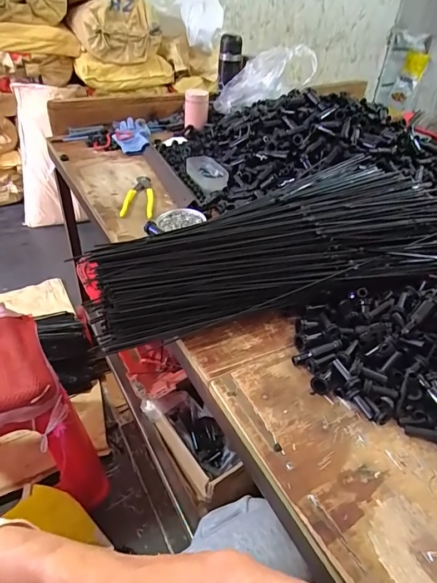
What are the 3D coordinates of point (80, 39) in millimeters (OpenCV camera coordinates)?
(-609, -1113, 1801)

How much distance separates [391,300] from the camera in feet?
1.763

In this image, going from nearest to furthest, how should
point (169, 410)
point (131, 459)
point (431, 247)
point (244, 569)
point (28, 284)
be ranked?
point (244, 569) < point (431, 247) < point (169, 410) < point (131, 459) < point (28, 284)

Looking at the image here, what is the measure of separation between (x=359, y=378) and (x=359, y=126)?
0.618 meters

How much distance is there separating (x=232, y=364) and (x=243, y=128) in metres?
0.652

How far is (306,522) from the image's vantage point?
37.6cm

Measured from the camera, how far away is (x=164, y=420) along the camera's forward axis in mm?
1031

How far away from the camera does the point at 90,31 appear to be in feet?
5.615

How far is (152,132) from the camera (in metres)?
1.089

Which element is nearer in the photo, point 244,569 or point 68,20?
point 244,569

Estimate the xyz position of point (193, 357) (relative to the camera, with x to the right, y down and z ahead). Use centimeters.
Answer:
(-3.2, 8.4, 51.8)

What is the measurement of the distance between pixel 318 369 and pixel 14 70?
200.0 cm

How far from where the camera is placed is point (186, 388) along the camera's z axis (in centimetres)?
108.1

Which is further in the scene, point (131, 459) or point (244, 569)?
point (131, 459)

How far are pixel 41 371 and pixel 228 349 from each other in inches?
18.73

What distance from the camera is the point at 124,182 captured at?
2.918 feet

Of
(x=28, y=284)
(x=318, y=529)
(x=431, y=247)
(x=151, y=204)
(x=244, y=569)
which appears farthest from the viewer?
(x=28, y=284)

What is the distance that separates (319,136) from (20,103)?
5.072 feet

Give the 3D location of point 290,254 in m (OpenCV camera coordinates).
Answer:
(0.100, -0.051, 0.564)

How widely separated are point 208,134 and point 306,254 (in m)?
0.617

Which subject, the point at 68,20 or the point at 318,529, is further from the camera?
the point at 68,20

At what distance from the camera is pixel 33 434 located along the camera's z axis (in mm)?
1204

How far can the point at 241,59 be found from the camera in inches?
43.48
